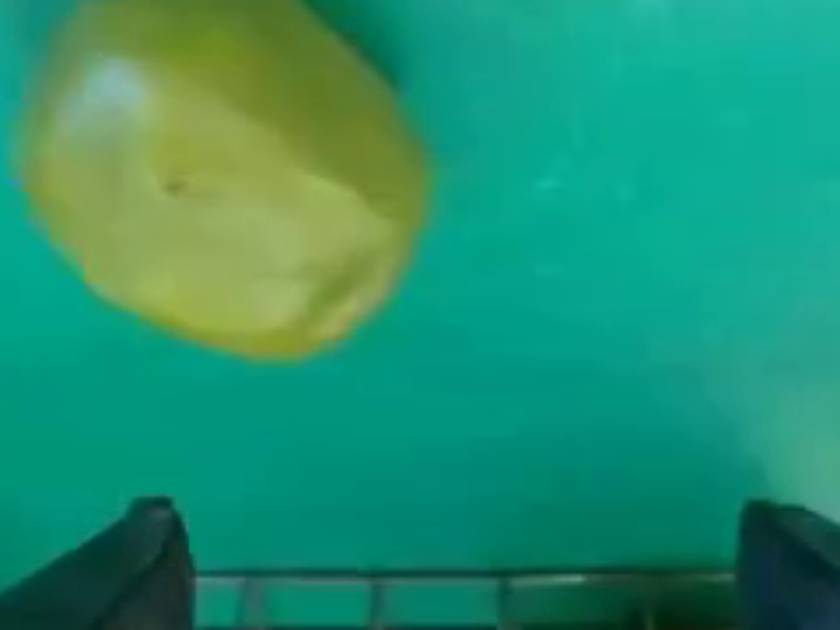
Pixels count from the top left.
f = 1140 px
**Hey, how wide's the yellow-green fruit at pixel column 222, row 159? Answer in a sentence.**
The span of the yellow-green fruit at pixel column 222, row 159 from edge to edge is 5.1 cm.

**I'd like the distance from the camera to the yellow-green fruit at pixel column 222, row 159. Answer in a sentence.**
The estimated depth of the yellow-green fruit at pixel column 222, row 159 from the camera is 12.8 cm.

